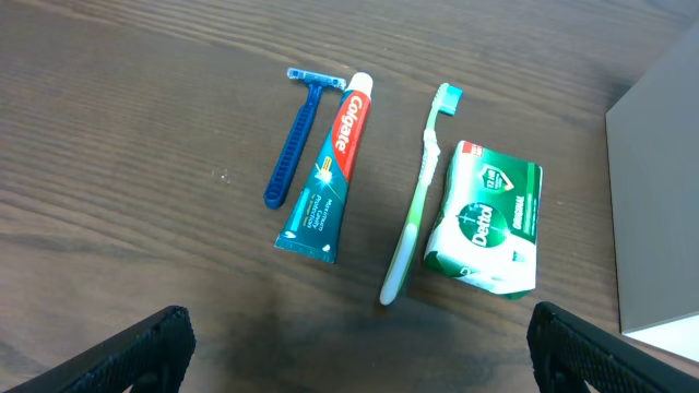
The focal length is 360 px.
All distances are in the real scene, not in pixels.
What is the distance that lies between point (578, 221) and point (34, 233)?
1.087ft

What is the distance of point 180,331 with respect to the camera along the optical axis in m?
0.090

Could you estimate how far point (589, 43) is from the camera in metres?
0.349

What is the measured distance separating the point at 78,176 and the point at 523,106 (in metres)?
0.325

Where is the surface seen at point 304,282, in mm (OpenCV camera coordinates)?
(-27, 47, 197)

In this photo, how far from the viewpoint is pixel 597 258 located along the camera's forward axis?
22.2cm

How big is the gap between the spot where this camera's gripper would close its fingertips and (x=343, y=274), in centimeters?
10.7

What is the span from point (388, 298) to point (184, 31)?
0.907 feet

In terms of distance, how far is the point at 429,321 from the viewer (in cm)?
19.2

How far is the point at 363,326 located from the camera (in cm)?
18.7

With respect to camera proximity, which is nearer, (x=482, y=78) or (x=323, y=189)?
(x=323, y=189)

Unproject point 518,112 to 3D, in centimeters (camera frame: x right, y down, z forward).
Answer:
(13.4, -6.9, 28.5)

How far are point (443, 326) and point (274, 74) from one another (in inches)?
8.68

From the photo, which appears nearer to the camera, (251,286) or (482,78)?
(251,286)

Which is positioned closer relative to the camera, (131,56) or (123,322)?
(123,322)

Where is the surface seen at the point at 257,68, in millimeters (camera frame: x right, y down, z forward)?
(-76, -104, 283)

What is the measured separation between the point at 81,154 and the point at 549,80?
36.8cm

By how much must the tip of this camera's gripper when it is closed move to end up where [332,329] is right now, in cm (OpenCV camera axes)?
(-0.9, 3.5, 9.0)

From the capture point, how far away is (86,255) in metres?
0.192

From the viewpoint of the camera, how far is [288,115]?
0.260 m

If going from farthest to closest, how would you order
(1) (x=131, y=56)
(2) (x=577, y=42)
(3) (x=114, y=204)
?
1. (2) (x=577, y=42)
2. (1) (x=131, y=56)
3. (3) (x=114, y=204)

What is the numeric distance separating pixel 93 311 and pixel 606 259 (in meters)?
0.296

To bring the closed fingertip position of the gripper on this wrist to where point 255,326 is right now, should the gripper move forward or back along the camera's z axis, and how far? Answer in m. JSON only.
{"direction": "forward", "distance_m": 0.087}

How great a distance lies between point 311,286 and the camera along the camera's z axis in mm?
196

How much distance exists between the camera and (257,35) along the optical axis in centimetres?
30.5

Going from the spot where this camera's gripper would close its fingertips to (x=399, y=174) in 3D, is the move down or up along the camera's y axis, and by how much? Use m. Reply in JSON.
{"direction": "up", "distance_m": 0.050}

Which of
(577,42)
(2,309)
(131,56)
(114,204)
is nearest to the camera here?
(2,309)
